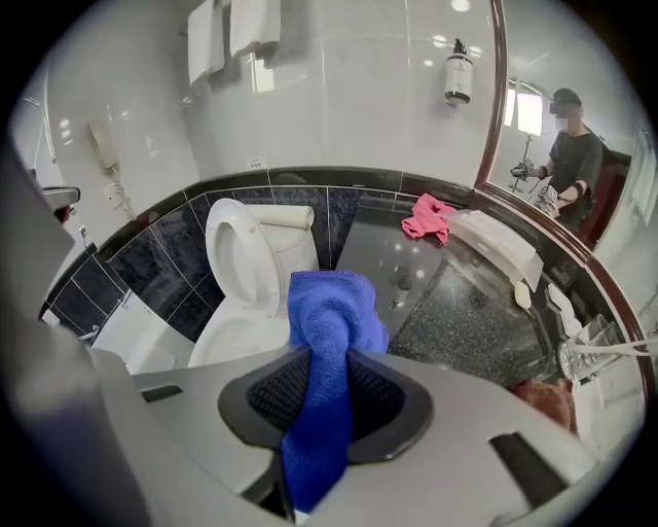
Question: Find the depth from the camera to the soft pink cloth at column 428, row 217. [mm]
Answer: About 328 millimeters.

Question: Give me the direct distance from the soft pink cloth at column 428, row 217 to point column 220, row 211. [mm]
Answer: About 595 millimeters.

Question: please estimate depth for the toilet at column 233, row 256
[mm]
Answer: About 538 millimeters.

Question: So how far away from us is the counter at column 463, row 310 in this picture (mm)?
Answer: About 182 millimeters.

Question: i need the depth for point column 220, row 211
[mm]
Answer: About 420 millimeters.

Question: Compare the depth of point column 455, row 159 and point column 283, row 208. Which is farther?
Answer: Point column 283, row 208.

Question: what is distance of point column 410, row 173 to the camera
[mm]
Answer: About 392 millimeters.

